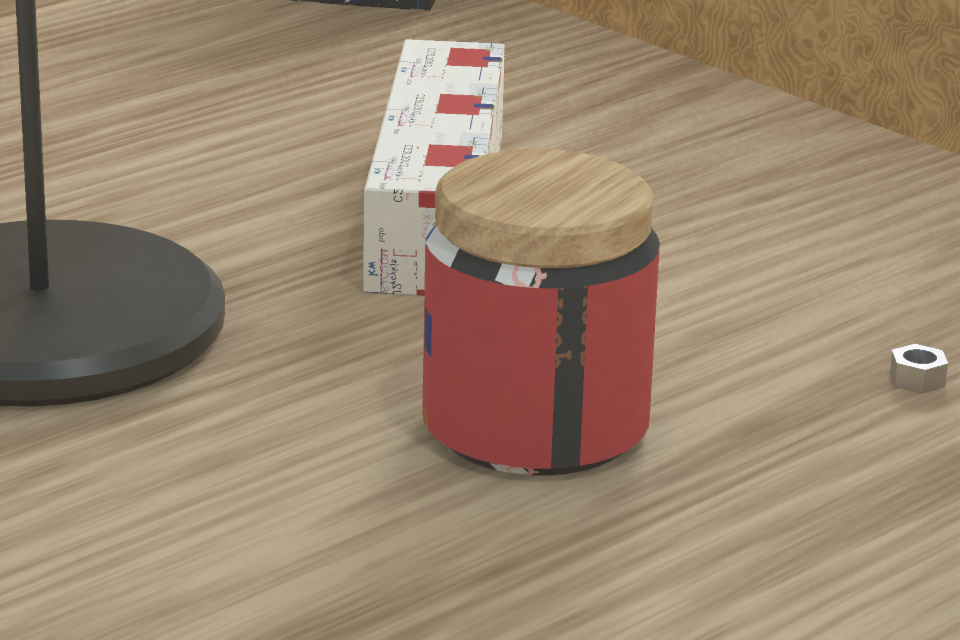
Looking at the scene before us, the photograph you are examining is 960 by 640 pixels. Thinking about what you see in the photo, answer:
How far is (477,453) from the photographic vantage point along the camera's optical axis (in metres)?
0.956

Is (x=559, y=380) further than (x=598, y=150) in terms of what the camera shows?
No

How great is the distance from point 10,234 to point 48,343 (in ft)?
0.339

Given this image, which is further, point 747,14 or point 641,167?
point 747,14

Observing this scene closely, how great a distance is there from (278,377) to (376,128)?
26.1 centimetres

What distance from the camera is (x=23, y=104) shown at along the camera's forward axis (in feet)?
3.327

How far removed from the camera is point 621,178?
0.960 metres

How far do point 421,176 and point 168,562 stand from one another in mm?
246

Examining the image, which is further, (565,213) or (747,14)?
(747,14)

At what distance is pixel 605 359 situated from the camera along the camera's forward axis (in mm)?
941

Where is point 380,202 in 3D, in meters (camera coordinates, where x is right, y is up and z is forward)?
(-0.039, 0.046, 1.077)

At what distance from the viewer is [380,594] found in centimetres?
88.5

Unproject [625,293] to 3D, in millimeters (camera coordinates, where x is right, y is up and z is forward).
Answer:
(50, 9, 936)

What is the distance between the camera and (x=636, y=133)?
1262 mm

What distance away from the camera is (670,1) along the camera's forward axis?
153.3 cm

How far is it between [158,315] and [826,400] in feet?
0.829

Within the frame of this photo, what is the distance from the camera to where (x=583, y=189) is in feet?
3.118

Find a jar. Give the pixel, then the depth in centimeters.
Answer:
(539, 311), 92.6 centimeters
